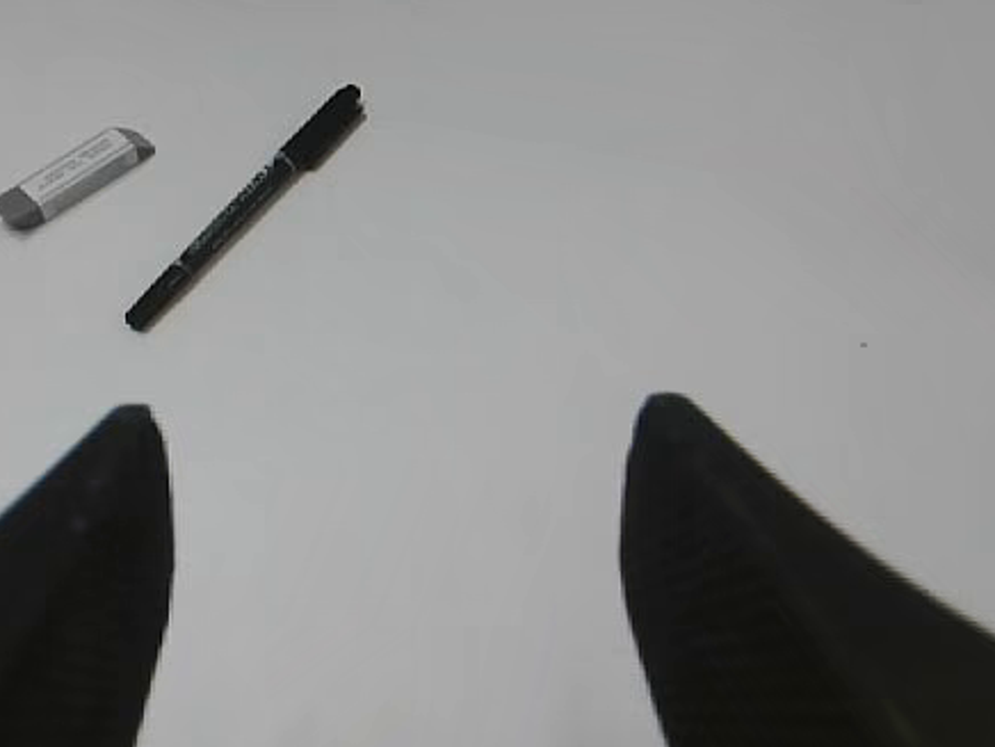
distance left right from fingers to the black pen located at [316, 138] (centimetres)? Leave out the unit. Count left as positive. 2.9
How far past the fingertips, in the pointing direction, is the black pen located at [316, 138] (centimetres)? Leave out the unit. 32.5
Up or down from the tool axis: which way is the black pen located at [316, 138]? down
